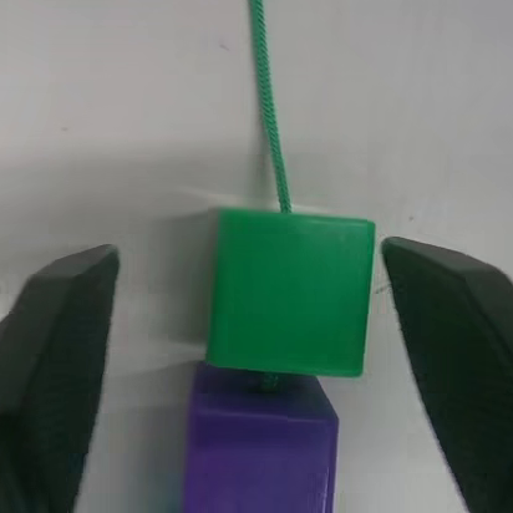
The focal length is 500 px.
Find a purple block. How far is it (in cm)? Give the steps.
Position in the image: (264, 445)
Endpoints: (187, 437), (336, 448)
Span in pixels = sqrt((336 - 187)^2 + (448 - 437)^2) = 149 px
True span ≈ 2.9 cm
Depth = focal length * true span / span in pixels = 500 * 2.9 / 149 = 9.7 cm
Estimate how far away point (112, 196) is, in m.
0.125
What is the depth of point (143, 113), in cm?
12.5
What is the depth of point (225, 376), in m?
0.109
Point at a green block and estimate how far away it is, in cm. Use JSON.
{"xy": [290, 290], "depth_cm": 9.2}
